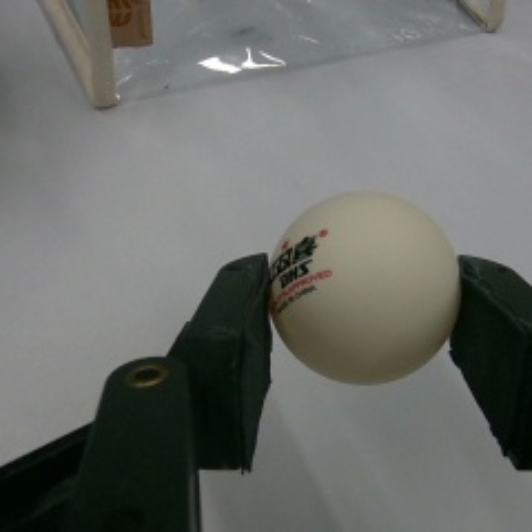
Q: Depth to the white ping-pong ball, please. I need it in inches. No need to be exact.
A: 3 in
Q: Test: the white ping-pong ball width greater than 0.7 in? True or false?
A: true
